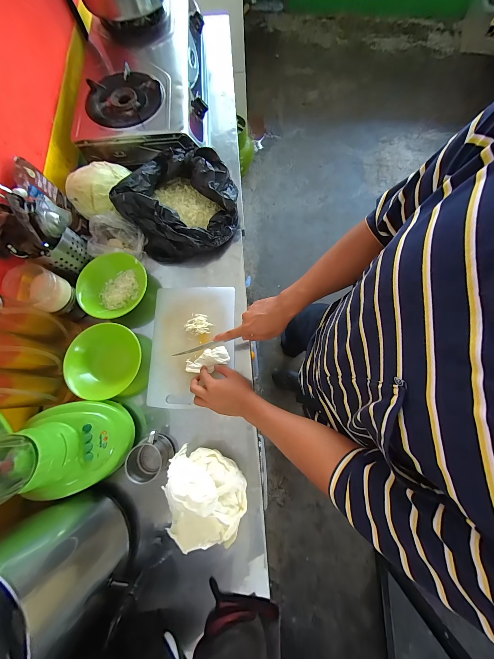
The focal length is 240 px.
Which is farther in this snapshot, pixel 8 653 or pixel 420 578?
pixel 8 653

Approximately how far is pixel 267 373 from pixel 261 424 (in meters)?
0.879

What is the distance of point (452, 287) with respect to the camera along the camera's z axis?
190 millimetres

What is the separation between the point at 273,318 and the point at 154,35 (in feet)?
3.374

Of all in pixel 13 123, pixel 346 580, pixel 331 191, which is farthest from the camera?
pixel 331 191

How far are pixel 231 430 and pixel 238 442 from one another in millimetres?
32

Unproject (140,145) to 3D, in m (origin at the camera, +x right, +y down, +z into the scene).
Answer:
(-0.299, -0.522, 0.662)

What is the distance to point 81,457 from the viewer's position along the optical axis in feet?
1.585

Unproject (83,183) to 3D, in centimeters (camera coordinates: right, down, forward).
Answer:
(-40.7, -36.7, 59.4)

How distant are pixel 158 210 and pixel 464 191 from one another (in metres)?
0.587

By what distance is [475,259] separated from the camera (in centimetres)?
17.5

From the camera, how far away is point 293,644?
41.91 inches

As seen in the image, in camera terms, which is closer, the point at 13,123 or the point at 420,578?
the point at 420,578

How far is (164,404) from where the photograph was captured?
58.3 cm

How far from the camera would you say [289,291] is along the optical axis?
0.471m

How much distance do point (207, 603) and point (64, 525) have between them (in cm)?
32.0

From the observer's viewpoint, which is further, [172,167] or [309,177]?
[309,177]

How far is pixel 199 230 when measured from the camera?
605mm

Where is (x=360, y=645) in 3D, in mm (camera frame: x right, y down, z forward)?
(510, 1401, 1107)

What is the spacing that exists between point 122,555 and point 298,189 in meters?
1.860

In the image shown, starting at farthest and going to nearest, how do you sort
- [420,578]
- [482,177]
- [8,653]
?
[8,653]
[420,578]
[482,177]

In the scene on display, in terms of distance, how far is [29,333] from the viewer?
0.498 m

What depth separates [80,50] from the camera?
747 mm
